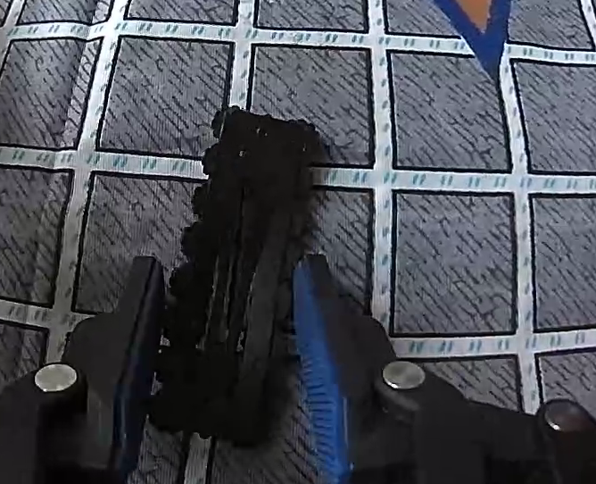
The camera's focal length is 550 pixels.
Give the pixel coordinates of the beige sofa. not in view
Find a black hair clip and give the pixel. [244, 276]
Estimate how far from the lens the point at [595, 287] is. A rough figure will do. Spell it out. fourteen centimetres
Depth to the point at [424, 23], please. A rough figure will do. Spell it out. sixteen centimetres
